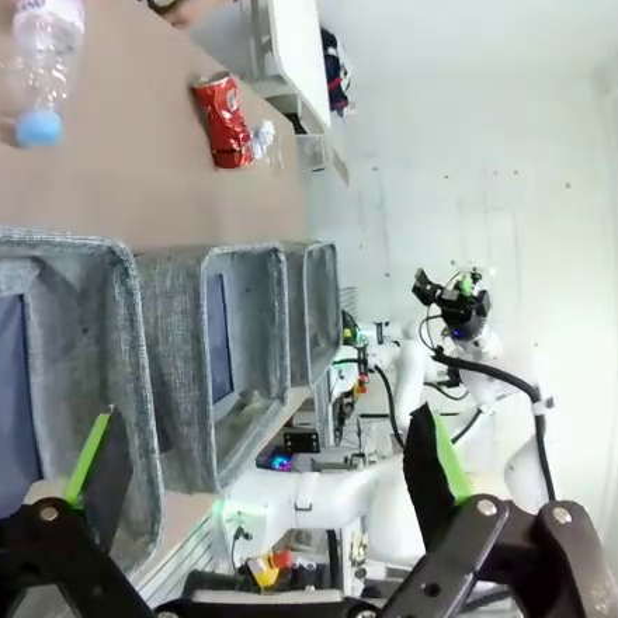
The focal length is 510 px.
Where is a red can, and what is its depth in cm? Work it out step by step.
Location: (217, 94)
Edges: (206, 126), (242, 116)
Span in pixels = √((242 − 206)² + (126 − 116)²) = 37 px
Actual span ≈ 4.7 cm
Depth = focal length × actual span / span in pixels = 510 × 4.7 / 37 = 64.8 cm
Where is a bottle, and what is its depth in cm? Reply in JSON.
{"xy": [48, 20], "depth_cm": 30.1}
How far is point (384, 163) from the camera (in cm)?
350.6
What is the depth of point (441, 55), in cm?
291.5
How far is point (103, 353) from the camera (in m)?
0.346
